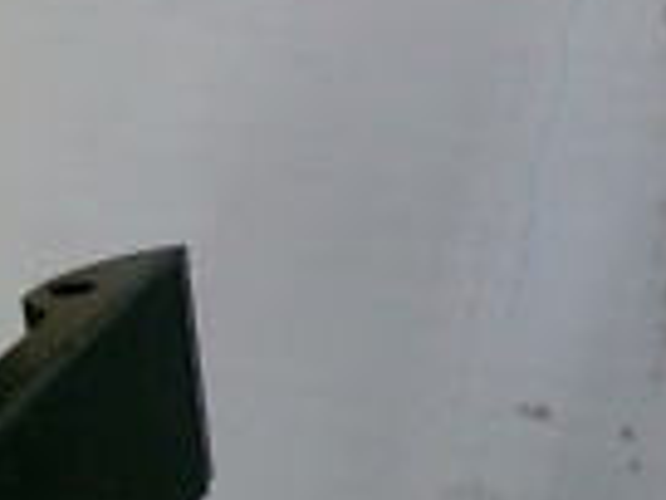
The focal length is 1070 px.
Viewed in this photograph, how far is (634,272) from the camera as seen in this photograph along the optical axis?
26.2 cm

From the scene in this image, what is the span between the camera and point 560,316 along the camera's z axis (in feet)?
0.87

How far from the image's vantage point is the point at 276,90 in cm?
30.3

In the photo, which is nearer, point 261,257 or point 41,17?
point 261,257

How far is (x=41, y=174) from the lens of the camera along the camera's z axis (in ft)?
1.04

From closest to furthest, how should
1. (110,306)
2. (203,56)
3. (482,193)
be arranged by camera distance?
(110,306), (482,193), (203,56)

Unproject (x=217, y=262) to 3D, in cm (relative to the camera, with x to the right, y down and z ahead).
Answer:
(-2.9, 0.3, 29.5)

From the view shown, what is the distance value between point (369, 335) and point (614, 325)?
0.06 metres

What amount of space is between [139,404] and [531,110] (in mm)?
201

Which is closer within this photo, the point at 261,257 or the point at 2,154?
the point at 261,257

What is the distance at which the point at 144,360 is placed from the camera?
0.331ft

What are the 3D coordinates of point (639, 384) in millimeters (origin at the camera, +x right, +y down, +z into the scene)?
(76, 33, 255)

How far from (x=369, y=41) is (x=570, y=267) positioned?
3.35 inches

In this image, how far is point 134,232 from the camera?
0.999 feet

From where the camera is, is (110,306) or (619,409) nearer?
(110,306)

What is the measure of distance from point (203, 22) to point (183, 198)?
0.170 ft

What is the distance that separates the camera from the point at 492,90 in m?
0.28

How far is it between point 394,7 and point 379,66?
18mm

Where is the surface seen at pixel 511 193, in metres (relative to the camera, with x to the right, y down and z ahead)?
(0.047, -0.015, 0.277)

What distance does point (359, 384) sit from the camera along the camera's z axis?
27.6 cm

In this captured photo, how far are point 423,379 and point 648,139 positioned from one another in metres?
0.09

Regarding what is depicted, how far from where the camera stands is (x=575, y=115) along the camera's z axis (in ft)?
0.91

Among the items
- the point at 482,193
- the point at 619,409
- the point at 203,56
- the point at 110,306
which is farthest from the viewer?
the point at 203,56
